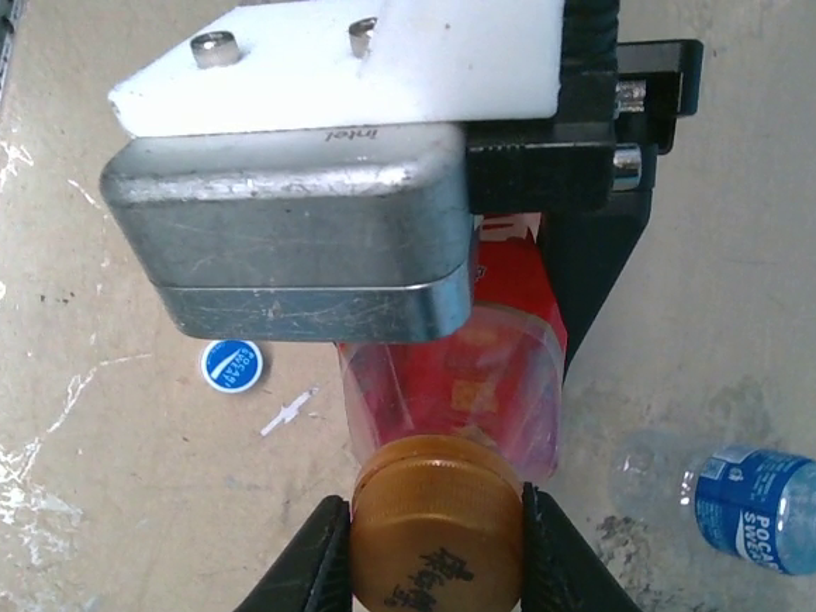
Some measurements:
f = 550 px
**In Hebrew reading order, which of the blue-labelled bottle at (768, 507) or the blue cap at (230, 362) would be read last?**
the blue cap

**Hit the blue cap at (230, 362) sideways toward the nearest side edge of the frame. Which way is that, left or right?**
left

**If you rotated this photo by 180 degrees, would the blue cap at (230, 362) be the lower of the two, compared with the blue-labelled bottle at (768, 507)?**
yes

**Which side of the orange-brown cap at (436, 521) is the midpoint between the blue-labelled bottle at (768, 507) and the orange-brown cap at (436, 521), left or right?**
right

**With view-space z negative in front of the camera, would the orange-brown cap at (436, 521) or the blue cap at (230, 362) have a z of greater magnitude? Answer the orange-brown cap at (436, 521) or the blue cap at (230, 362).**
the blue cap

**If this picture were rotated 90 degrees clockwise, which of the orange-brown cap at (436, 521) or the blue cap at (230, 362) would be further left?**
the orange-brown cap

